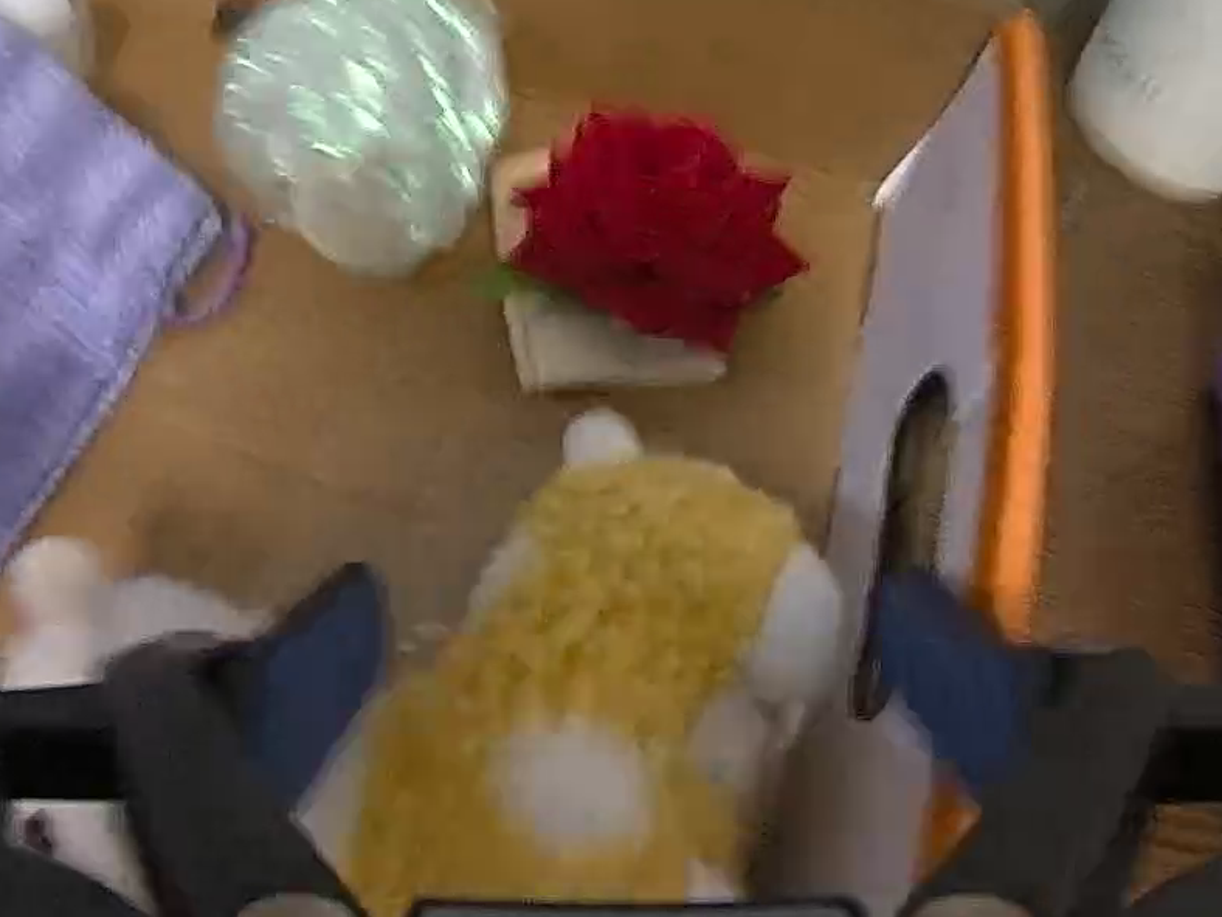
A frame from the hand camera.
Prompt: Can the hand, opened 30 millimeters, get around the red rose seen at x=647, y=221? Return a boolean.
Response: False

Prompt: From the camera, how far is the red rose seen at x=647, y=221? (in millimetres)
Response: 229

